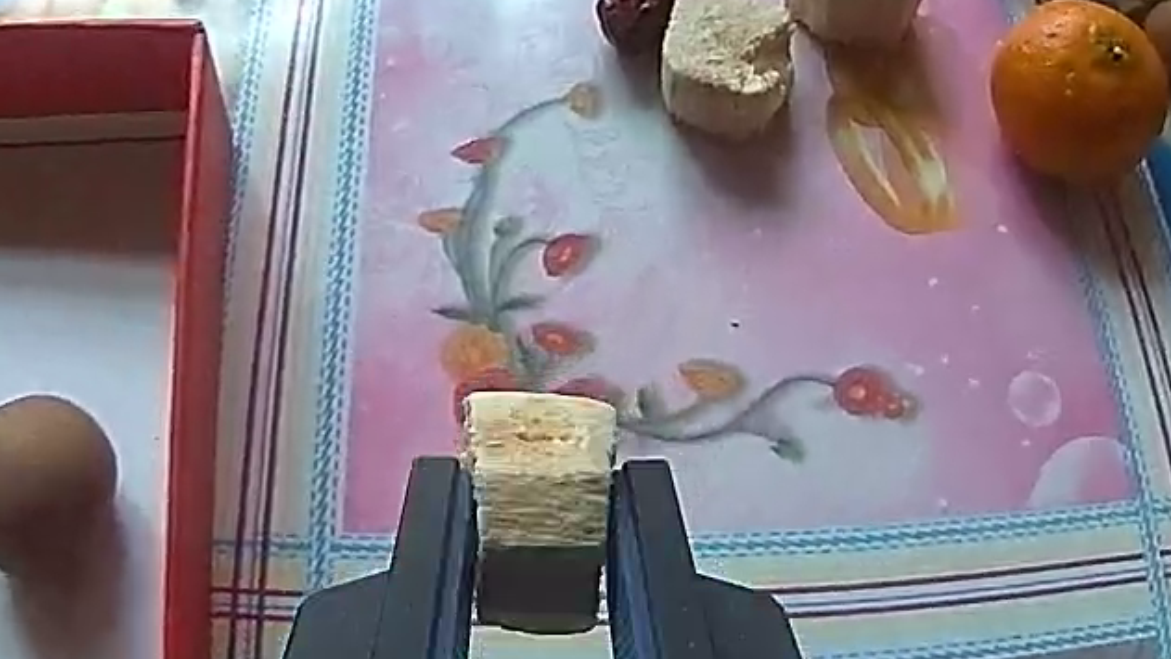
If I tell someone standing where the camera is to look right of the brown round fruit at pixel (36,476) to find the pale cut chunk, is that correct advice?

yes

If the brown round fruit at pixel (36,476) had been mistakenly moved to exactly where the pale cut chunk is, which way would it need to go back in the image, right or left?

left

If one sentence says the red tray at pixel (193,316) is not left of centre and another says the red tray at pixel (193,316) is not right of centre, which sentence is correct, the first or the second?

the second

